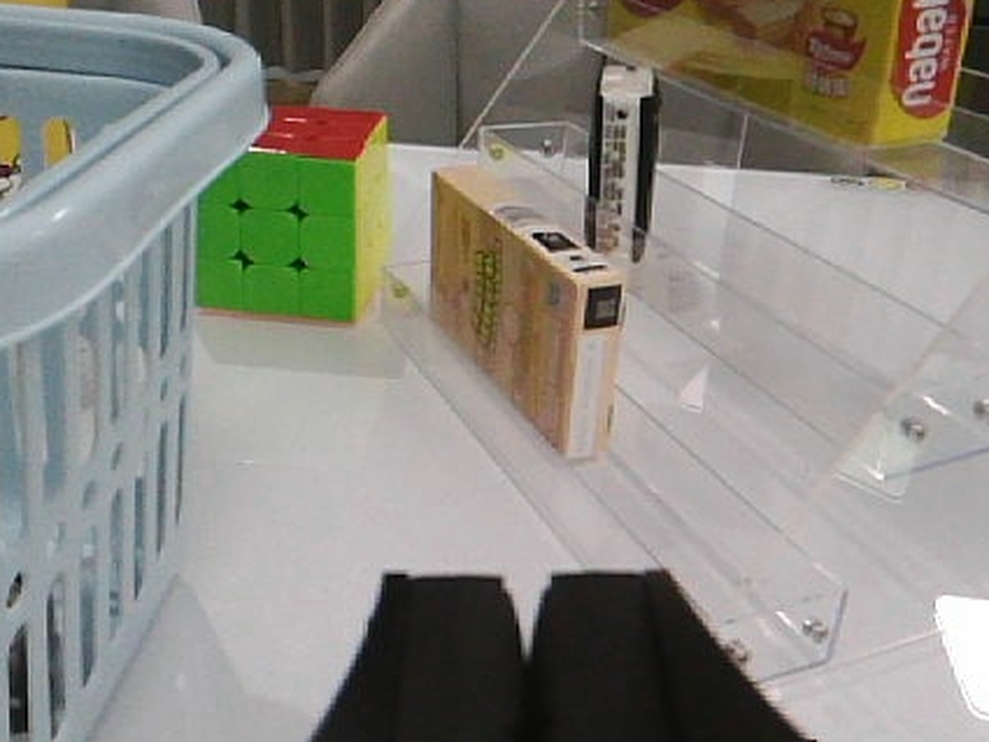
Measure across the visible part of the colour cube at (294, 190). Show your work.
Physical span ≈ 11.4 cm
Edge pixels: (294, 108), (294, 315)
Span in pixels = 315 - 108 = 207 px
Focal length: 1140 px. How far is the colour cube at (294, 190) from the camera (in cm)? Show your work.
Depth = focal length · physical span / span in pixels = 1140 · 11.4 / 207 = 62.8 cm
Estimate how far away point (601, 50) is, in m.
0.570
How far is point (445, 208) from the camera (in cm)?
56.5
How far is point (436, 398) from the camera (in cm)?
54.3
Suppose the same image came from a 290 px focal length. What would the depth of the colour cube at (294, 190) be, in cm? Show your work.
Depth = focal length · physical span / span in pixels = 290 · 11.4 / 207 = 16.0 cm
